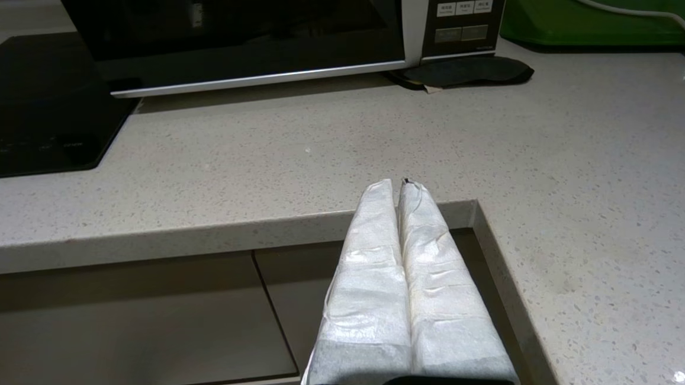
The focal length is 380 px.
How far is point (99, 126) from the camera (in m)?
0.450
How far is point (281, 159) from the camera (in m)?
0.387
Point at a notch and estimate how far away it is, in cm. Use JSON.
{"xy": [479, 214], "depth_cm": 31.9}
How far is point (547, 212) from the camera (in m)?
0.314
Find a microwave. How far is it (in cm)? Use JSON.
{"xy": [242, 42], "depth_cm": 41.5}
